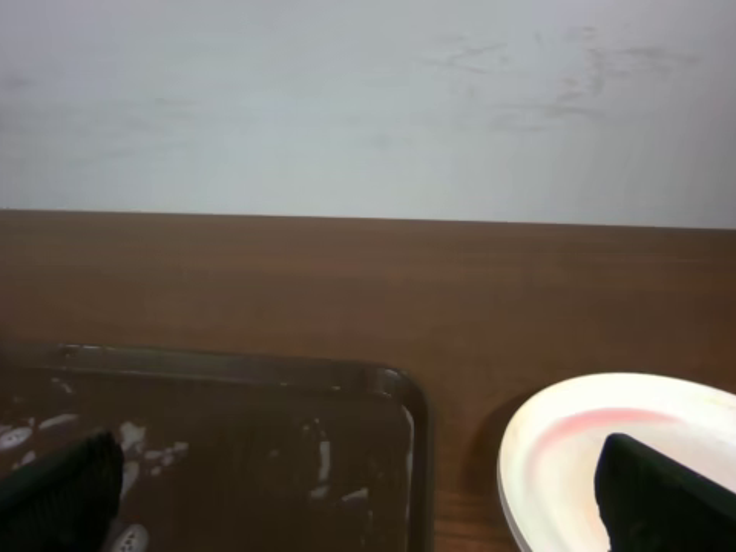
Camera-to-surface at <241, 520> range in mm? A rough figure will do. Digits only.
268

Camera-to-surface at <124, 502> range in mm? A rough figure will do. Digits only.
279

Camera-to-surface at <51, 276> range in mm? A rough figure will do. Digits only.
528

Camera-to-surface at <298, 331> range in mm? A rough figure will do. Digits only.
428

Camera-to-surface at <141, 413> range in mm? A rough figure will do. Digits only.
341

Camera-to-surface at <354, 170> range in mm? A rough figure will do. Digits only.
613

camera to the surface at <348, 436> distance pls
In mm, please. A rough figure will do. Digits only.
319

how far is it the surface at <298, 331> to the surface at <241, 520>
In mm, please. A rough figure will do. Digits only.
181

